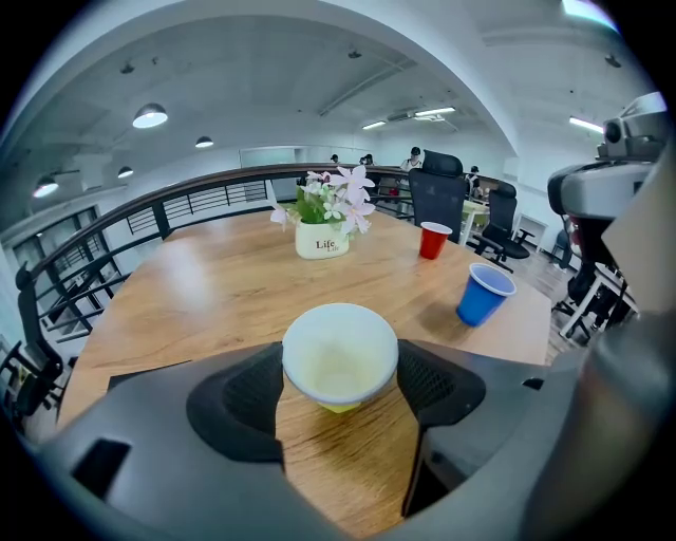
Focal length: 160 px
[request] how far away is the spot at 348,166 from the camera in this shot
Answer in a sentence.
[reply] Judging by eye, the spot at 348,166 is 36.8 inches from the camera.
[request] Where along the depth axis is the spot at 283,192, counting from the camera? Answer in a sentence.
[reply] Judging by eye, the spot at 283,192 is 204.9 inches from the camera.
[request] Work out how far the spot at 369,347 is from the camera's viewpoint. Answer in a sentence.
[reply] Relative to the camera, the spot at 369,347 sits at a depth of 3.7 inches.
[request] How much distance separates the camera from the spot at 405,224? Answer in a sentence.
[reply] Seen from the camera, the spot at 405,224 lies at a depth of 24.4 inches.
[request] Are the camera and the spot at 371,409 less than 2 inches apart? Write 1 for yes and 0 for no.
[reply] 0
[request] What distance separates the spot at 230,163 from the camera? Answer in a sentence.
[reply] The z-distance from the camera to the spot at 230,163 is 160.7 inches.
